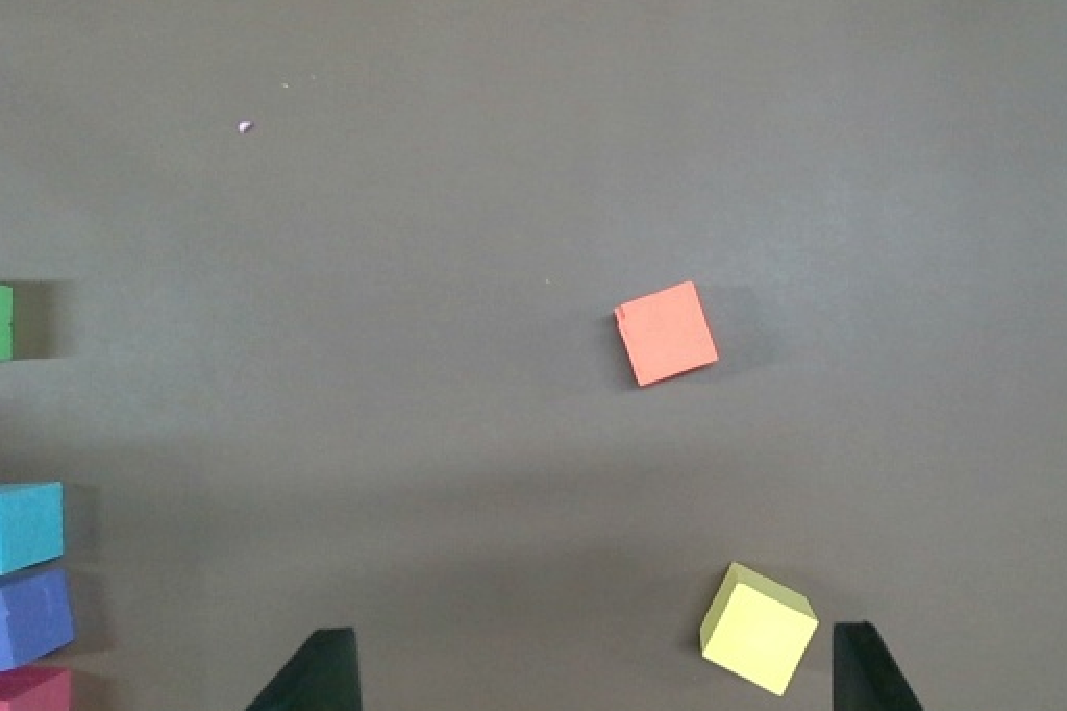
[request] Passing an item from the spot of the orange cube at (661, 326) to the spot of the light blue cube at (17, 513), which image direction does it move: left or right?
A) left
B) right
[reply] A) left
[request] Cropping slivers off the image's lower edge, which object is lost sooner, the orange cube at (661, 326) or the yellow cube at (759, 624)?
A) the yellow cube
B) the orange cube
[reply] A) the yellow cube
[request] If this image loads line by line from the bottom up, which of the light blue cube at (17, 513) or the orange cube at (661, 326) appears on screen first?
A) the light blue cube
B) the orange cube
[reply] A) the light blue cube
[request] In a top-bottom mirrored copy of this photo, which side shows the yellow cube at (759, 624), left or right?
A) left
B) right
[reply] B) right
